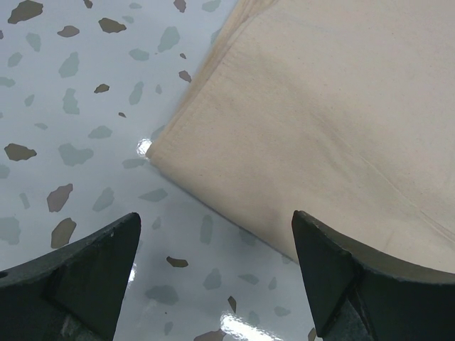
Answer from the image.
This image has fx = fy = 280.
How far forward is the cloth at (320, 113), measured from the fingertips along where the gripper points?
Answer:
Still 81mm.
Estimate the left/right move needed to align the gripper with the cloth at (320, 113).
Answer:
Roughly 71mm to the right for the cloth at (320, 113).
